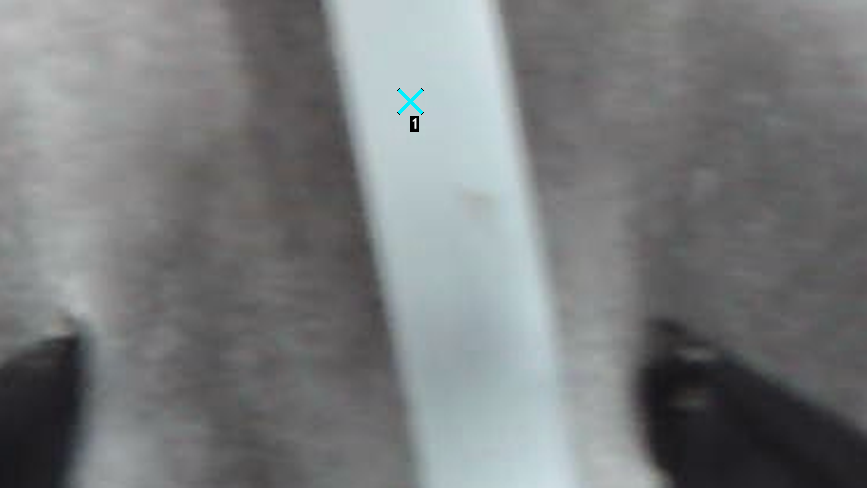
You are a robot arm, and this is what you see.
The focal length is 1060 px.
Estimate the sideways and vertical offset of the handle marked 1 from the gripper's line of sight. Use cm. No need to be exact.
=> Right: 0 cm / up: 4 cm.
